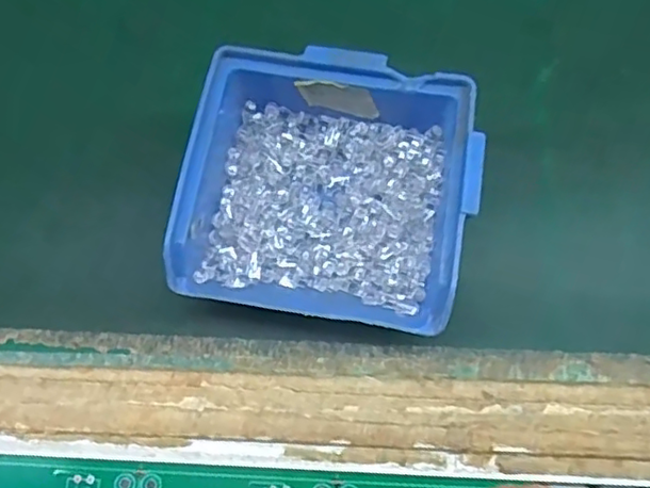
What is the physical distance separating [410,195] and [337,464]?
10.9cm

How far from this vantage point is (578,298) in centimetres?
26.8

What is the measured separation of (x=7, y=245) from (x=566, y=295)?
0.235 metres

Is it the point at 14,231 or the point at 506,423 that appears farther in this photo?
the point at 14,231

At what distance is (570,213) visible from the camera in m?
0.281

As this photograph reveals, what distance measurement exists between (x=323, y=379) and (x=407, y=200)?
0.078m

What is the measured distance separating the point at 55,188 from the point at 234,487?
153mm

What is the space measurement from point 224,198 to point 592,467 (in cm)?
17.5

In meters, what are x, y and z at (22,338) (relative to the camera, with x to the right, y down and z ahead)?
(-0.121, 0.038, 0.268)

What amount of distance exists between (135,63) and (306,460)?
0.197 metres

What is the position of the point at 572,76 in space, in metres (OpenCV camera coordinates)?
(0.111, -0.075, 0.299)

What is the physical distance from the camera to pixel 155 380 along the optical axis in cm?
26.2

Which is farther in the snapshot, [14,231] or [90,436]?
[14,231]

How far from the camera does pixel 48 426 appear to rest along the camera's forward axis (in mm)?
260

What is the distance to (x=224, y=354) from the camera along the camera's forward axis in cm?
26.3

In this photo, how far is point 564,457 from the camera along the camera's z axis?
9.94 inches

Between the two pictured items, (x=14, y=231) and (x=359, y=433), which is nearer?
(x=359, y=433)

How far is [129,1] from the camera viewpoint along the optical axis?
31.9 centimetres

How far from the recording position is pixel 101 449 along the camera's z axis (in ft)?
0.863

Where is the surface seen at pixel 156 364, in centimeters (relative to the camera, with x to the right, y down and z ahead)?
(-6.7, 4.8, 26.3)

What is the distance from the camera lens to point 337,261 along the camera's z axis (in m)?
0.262
